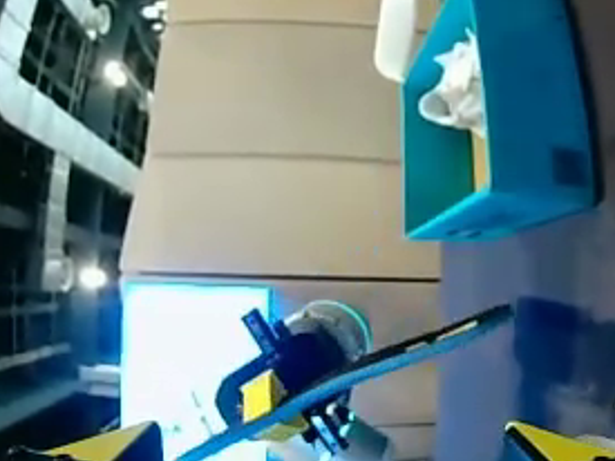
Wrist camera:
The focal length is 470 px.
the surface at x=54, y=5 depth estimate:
475 centimetres
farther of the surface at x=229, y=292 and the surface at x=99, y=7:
the surface at x=99, y=7
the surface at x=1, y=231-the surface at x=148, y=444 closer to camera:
the surface at x=148, y=444
